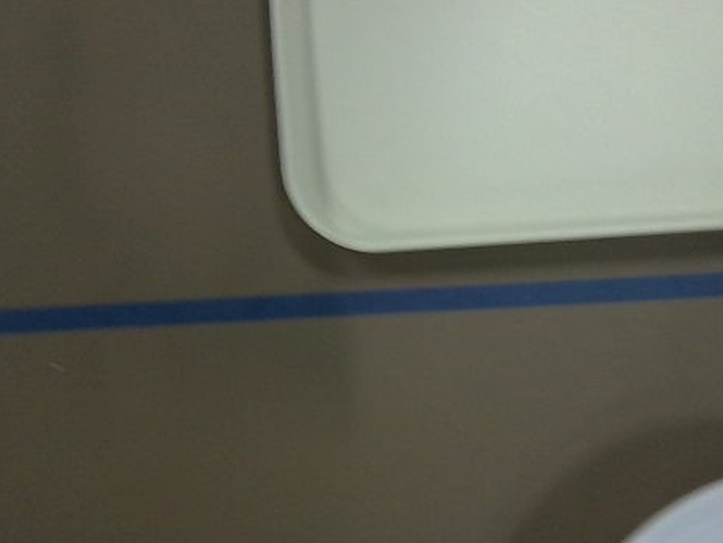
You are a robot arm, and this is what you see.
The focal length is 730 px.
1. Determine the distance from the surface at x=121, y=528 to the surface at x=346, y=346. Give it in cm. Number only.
11
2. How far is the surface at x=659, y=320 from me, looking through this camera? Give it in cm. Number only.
29
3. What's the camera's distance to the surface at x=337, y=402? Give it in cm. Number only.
29
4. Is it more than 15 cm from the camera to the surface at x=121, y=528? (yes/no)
yes
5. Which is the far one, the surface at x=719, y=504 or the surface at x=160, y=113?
surface at x=160, y=113
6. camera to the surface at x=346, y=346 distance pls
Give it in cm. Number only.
29
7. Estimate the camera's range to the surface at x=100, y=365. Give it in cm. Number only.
29
